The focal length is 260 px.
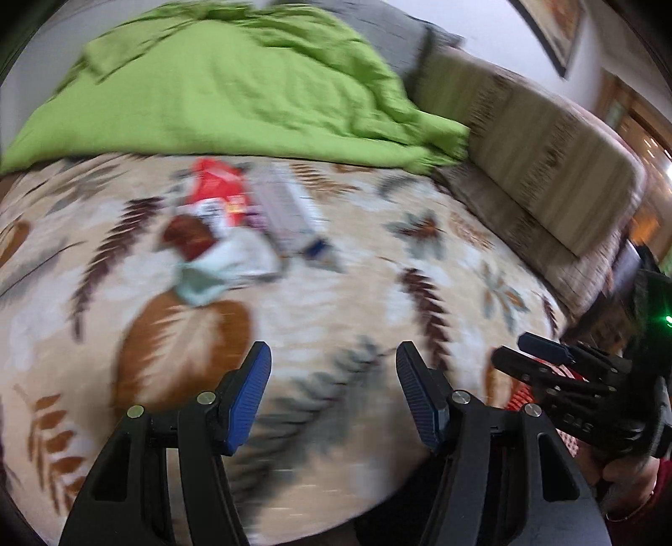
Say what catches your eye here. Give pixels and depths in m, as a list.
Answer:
- green quilt (219, 93): 0.396 m

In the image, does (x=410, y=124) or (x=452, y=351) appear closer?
(x=452, y=351)

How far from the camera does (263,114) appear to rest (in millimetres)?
456

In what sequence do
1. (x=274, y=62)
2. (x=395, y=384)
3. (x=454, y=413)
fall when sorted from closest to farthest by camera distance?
(x=454, y=413) < (x=395, y=384) < (x=274, y=62)

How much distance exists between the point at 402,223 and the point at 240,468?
1.381 feet

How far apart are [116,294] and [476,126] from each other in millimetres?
879

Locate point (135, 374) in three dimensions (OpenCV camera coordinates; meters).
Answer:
(-0.152, 0.072, 0.145)

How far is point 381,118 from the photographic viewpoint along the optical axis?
580 millimetres

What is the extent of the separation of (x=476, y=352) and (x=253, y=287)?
26.5 centimetres

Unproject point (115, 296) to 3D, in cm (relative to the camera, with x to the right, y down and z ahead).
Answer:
(-20.4, 1.6, 17.6)

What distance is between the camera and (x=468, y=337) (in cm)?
28.0

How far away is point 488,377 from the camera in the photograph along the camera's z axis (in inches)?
10.02

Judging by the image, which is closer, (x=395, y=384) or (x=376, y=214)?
(x=395, y=384)

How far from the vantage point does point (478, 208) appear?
0.584m

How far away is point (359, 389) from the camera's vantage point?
0.661 feet

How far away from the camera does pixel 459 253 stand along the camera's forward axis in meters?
0.421

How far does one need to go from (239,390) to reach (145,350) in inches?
5.66

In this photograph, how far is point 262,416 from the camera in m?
0.163
